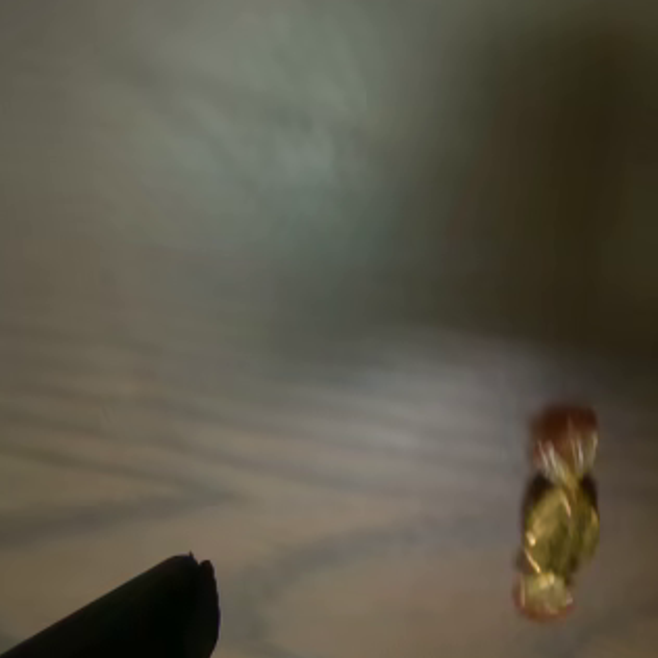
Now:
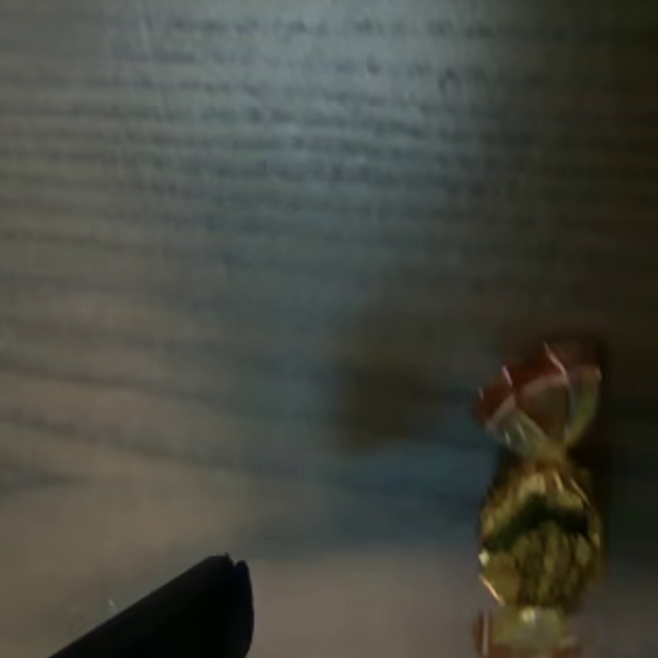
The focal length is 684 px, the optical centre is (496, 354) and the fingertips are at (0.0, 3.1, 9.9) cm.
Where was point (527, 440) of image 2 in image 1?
[558, 473]
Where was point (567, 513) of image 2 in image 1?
[579, 515]
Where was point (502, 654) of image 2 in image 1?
[532, 606]
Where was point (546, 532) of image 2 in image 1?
[567, 526]
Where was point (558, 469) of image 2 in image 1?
[574, 490]
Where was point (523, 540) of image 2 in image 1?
[554, 531]
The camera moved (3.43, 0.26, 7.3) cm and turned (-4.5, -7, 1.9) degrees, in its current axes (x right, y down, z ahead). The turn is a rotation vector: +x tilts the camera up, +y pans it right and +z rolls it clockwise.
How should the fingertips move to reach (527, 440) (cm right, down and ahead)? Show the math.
In image 1: (558, 473)
Lens distortion: small
With the camera's turn undone = (558, 473) rotated by (4.5, 7, -1.9) degrees = (646, 416)
Parallax in x = 646 - 527 = 119 px
Pixels from centre = 646 - 496 = 150 px
Depth = (focal length * move right - pixels from centre * move ahead) / parallax = (684 * 3.43 - 150 * 7.3) / 119 = (2346.12 - 1095) / 119 = 1251.12 / 119 = 10.5 cm
Right of the camera = (x - centre x) * depth / focal length = (527 - 496) * 10.5 / 684 = 0.5 cm
Down from the camera = (y - centre y) * depth / focal length = (440 - 354) * 10.5 / 684 = 1.3 cm
From the fingertips = (right, down, depth) - fingertips = (0.5, 1.3, 10.5) - (0.0, 3.1, 9.9) = (0.5, -1.8, 0.6) cm
Between the fingers? maybe
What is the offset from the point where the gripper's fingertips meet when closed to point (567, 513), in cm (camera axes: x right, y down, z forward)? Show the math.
In image 1: (579, 515)
Lens distortion: small
With the camera's turn undone = (579, 515) rotated by (4.5, 7, -1.9) degrees = (668, 458)
Parallax in x = 668 - 567 = 101 px
Pixels from centre = 668 - 496 = 172 px
Depth = (focal length * move right - pixels from centre * move ahead) / parallax = (684 * 3.43 - 172 * 7.3) / 101 = (2346.12 - 1255.6) / 101 = 1090.52 / 101 = 10.8 cm
Right of the camera = (x - centre x) * depth / focal length = (567 - 496) * 10.8 / 684 = 1.1 cm
Down from the camera = (y - centre y) * depth / focal length = (513 - 354) * 10.8 / 684 = 2.5 cm
From the fingertips = (right, down, depth) - fingertips = (1.1, 2.5, 10.8) - (0.0, 3.1, 9.9) = (1.1, -0.6, 0.9) cm
Between the fingers? maybe
